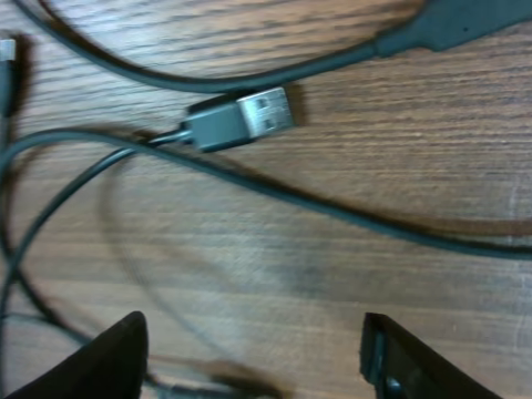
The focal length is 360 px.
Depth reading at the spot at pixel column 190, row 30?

Approximately 100 mm.

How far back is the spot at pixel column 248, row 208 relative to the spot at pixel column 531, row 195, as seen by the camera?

Around 24 mm deeper.

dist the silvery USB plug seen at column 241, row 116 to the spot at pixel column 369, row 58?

Roughly 37 mm.

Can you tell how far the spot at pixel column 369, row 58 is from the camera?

91 mm from the camera.

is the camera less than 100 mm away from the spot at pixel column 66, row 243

no

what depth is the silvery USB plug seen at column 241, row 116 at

The silvery USB plug seen at column 241, row 116 sits about 101 mm away.

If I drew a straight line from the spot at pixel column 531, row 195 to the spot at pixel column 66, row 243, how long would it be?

Straight line: 163 mm.

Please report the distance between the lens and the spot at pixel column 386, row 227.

Roughly 108 mm from the viewpoint.

